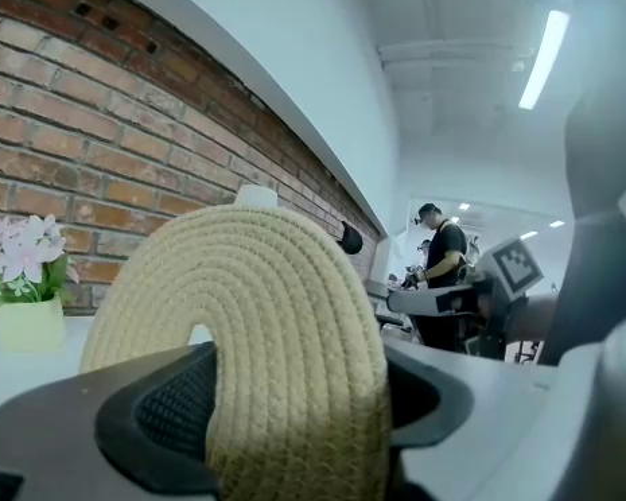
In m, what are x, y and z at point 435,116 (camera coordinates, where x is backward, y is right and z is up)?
(-2.341, 1.754, 1.820)

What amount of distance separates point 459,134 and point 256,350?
381.8cm

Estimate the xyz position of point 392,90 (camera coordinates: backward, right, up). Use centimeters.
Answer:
(-200.7, 100.6, 188.3)

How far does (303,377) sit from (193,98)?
633mm

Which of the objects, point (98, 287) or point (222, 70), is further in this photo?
point (222, 70)

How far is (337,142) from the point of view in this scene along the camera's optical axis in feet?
2.855

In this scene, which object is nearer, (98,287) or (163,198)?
(98,287)

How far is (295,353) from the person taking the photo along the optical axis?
0.073 m

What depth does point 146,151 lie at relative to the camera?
338 millimetres

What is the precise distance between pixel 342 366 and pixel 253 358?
35 mm

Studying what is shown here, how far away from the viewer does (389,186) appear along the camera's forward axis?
7.727 feet

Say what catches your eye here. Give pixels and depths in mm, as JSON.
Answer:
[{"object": "woven disc", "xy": [267, 356], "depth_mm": 74}]

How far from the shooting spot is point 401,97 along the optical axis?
2.177m

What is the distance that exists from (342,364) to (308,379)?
0.045ft

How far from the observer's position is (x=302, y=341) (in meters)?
0.074

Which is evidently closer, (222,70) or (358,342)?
(358,342)

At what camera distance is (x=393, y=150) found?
235.7 cm

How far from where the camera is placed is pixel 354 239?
120.8 centimetres
